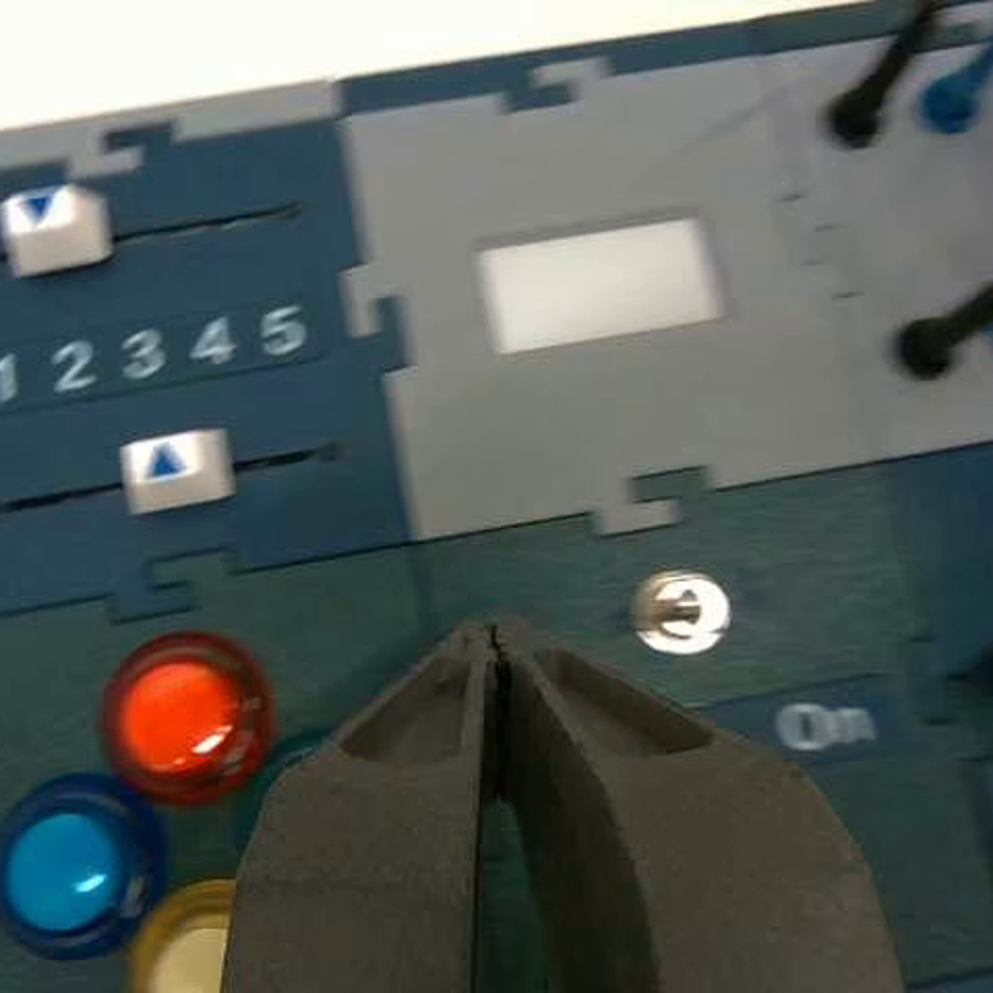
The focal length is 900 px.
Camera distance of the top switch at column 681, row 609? Looks like 179 millimetres.
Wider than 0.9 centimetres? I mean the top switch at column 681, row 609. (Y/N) Y.
